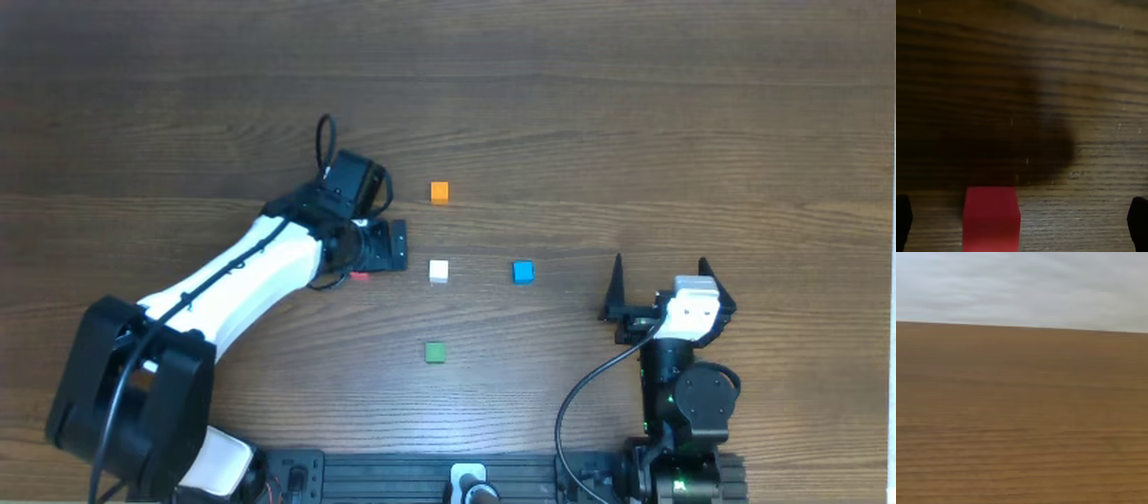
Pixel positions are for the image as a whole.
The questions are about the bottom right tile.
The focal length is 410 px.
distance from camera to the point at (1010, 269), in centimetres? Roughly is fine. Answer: 59 centimetres.
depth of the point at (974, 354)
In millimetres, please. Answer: I'd say 550 millimetres.
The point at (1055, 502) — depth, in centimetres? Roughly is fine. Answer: That's 33 centimetres.
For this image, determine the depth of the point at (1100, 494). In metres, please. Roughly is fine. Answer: The camera is 0.34 metres from the point at (1100, 494).
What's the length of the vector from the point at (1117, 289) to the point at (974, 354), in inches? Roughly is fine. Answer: Best guess: 9 inches.
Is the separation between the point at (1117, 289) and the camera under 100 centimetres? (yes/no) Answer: Yes.
